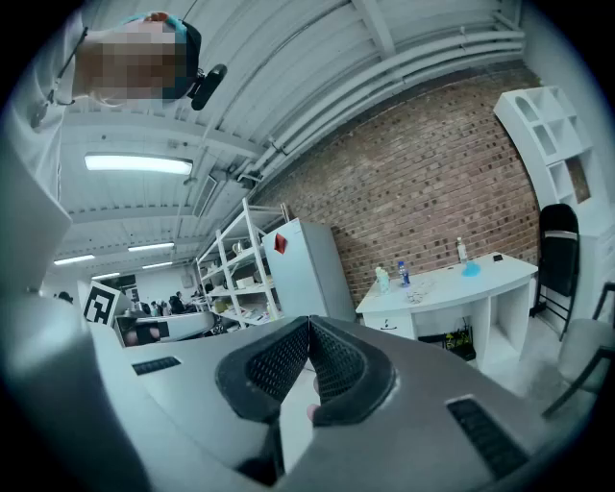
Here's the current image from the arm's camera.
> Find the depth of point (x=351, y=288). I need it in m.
approx. 1.572 metres
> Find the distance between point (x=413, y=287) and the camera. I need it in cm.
approx. 92.9 centimetres
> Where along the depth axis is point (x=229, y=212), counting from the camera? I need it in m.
approx. 2.729 metres
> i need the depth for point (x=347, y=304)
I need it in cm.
approx. 142.2 centimetres
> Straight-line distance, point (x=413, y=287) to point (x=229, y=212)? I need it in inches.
approx. 124.4 inches
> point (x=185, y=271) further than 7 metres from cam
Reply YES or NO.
NO
